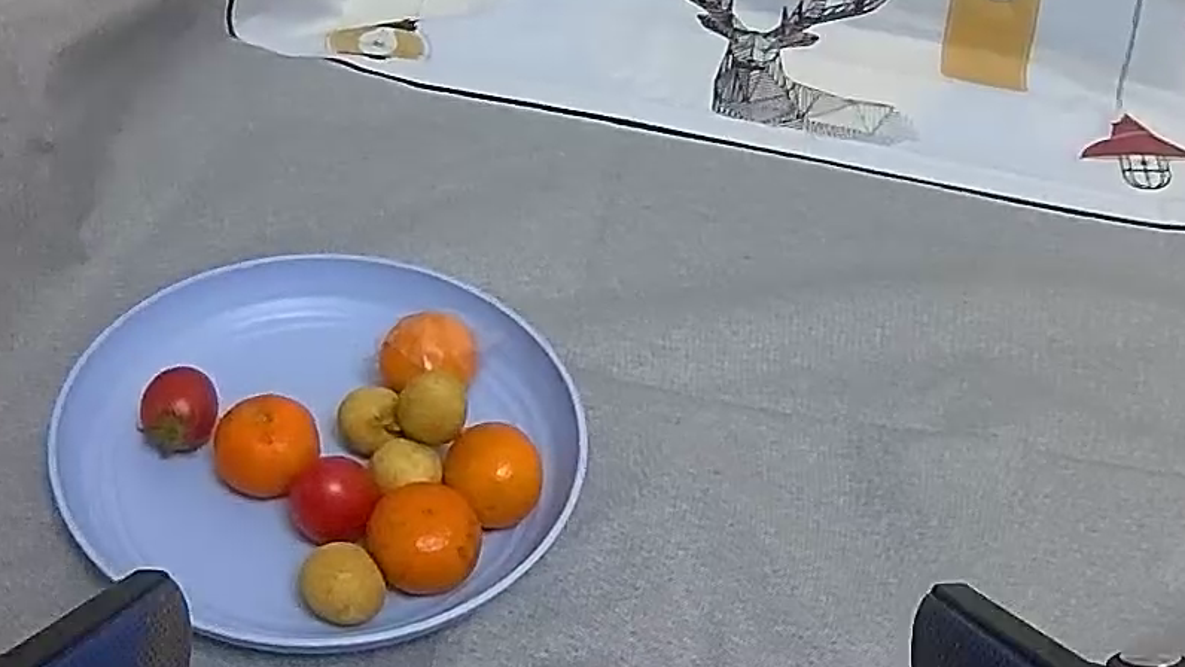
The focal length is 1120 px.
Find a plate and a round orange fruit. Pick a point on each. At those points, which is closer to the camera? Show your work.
Plate: at (294, 323), depth ≈ 44.8 cm
Round orange fruit: at (492, 465), depth ≈ 37.5 cm
Comparison: 37.5 < 44.8
Closer to the camera: round orange fruit
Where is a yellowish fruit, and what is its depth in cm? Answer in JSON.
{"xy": [343, 585], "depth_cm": 33.6}
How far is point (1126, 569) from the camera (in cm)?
38.7
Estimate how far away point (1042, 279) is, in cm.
52.6
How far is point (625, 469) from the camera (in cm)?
41.6
